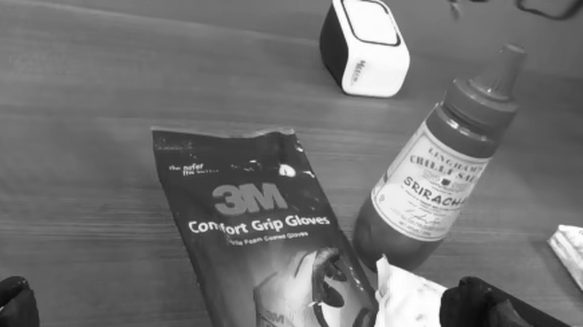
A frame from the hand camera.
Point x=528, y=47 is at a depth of 0.80 m.
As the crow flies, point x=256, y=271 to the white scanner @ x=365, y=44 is 0.35 m.
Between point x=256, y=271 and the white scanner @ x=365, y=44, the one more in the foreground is point x=256, y=271.
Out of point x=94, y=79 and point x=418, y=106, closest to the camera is point x=94, y=79.
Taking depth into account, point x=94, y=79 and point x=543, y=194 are 0.50 m apart.
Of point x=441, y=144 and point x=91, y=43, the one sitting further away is point x=91, y=43.
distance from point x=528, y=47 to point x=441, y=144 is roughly 0.63 m
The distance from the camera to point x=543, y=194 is 0.51 m.
